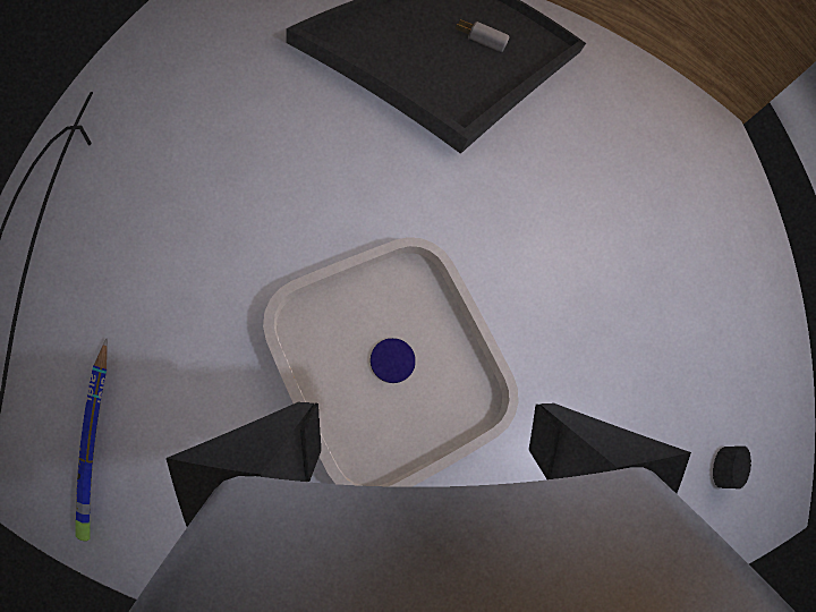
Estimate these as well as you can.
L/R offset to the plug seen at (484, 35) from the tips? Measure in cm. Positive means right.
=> 7.3
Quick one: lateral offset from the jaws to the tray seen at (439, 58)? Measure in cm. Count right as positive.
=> 2.6
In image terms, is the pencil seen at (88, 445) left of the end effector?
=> yes
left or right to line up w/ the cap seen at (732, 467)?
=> right
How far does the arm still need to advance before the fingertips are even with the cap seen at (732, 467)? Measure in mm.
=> 71
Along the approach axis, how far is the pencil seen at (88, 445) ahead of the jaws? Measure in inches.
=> 1.1
